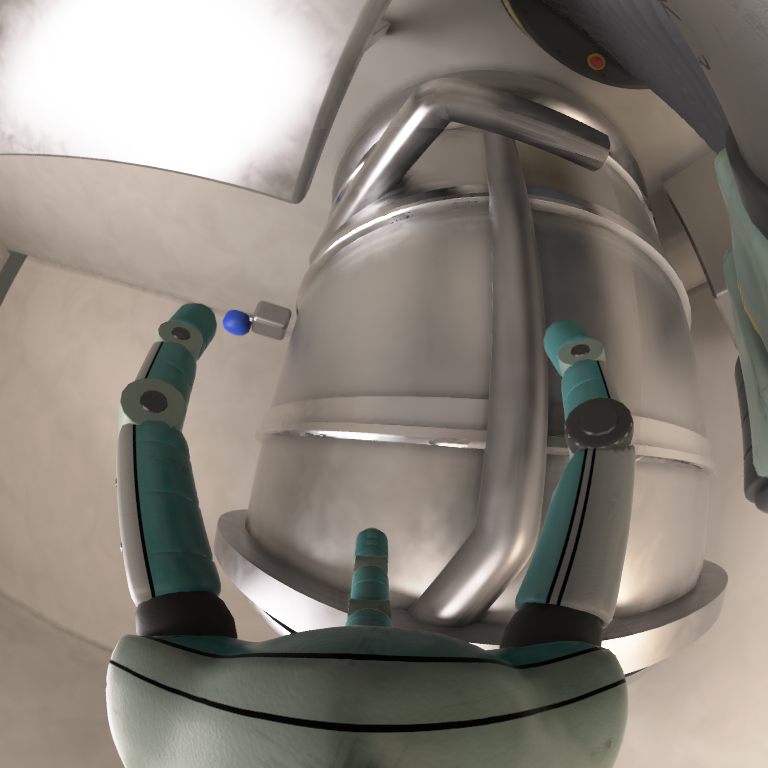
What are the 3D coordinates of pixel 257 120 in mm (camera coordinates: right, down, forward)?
(-134, -280, 250)

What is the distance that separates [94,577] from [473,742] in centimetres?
309.8

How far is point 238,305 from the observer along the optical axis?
7.796 ft

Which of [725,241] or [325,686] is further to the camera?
[725,241]

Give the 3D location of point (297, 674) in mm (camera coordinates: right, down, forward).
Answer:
(-7, 25, 20)

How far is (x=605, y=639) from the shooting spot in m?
0.197

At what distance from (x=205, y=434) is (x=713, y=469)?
270.0 centimetres

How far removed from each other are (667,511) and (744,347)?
362 millimetres

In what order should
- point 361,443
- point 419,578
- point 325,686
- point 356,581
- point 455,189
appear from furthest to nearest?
point 455,189
point 361,443
point 419,578
point 356,581
point 325,686

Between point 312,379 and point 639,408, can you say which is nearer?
point 639,408

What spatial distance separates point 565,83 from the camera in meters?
0.602

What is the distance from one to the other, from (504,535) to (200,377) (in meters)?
2.573

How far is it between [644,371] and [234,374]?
2.592 meters

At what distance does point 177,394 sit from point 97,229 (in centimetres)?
266.6

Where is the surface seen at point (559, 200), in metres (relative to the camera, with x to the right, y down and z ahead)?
(0.295, -0.308, 0.436)

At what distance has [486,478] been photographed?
0.311 metres

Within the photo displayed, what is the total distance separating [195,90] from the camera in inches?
8.00

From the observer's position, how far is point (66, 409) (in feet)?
5.732

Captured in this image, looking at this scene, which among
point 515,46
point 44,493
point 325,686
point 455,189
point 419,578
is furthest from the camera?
point 44,493

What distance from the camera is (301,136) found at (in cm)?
27.2

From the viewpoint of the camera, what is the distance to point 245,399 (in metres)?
2.420

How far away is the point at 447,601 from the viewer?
0.887 ft

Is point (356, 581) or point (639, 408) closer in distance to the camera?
point (356, 581)
